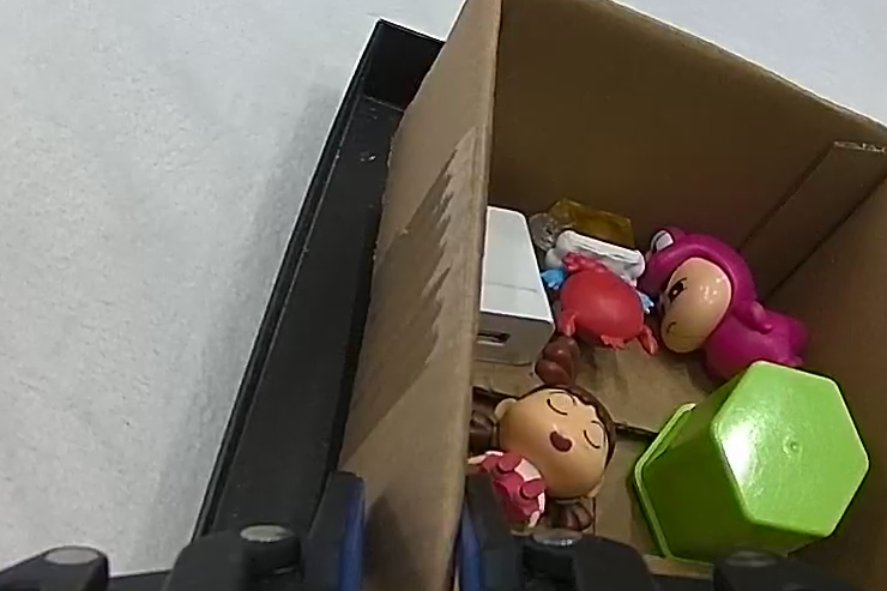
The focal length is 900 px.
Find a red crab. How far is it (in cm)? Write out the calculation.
Pixel: (603, 306)
Edges: (559, 292), (648, 326)
Span in pixels = √((648 − 559)² + (326 − 292)²) = 95 px
Physical span ≈ 3.0 cm
Distance from the camera = focal length × physical span / span in pixels = 900 × 3.0 / 95 = 28.4 cm
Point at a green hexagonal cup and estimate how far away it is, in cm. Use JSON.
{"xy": [753, 474], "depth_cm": 21.8}
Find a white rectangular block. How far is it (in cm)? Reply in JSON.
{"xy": [513, 282], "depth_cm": 26.2}
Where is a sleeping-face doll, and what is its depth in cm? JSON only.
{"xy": [549, 438], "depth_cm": 23.3}
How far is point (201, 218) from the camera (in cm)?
27.8
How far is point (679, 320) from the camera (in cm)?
27.9
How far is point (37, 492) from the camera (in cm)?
20.7
